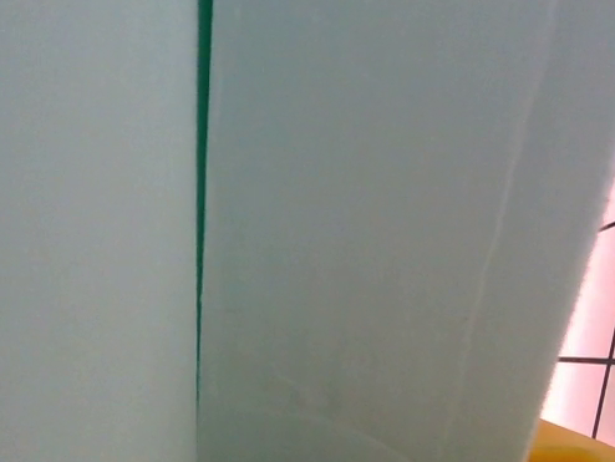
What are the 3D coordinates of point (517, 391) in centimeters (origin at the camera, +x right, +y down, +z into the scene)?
(2.5, 1.9, 5.6)

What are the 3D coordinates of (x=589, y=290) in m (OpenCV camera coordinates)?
(0.202, 0.043, 0.342)

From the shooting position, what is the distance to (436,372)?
0.187 ft

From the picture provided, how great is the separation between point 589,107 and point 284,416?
4.8 centimetres

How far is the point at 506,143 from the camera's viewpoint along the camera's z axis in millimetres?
51

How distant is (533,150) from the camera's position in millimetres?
51

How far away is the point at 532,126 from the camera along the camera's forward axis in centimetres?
5.0

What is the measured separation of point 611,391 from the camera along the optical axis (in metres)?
0.28

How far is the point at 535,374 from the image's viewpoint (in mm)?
56

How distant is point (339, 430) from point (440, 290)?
0.070ft

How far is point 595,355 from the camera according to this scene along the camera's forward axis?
308 mm

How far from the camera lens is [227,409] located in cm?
5.9

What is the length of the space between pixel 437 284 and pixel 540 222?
13 millimetres

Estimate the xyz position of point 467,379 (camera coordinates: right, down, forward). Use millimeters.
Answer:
(19, 17, 57)

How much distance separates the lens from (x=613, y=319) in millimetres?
303
